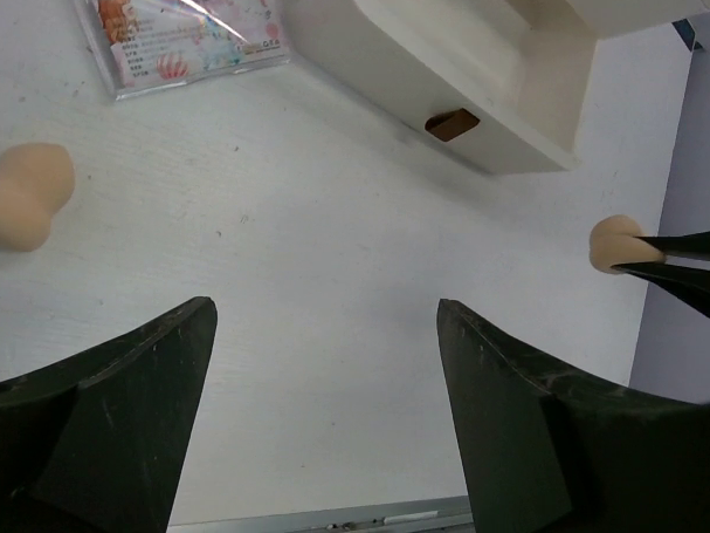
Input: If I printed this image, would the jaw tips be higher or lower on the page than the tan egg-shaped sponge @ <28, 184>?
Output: In the image, the jaw tips appear lower than the tan egg-shaped sponge @ <28, 184>.
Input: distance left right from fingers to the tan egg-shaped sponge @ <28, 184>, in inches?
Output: For the tan egg-shaped sponge @ <28, 184>: 5.5 in to the left.
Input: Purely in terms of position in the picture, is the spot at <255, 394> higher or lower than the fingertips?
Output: In the picture, the spot at <255, 394> appears lower than the fingertips.
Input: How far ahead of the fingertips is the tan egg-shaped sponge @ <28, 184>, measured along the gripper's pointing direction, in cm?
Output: Approx. 7.5 cm.
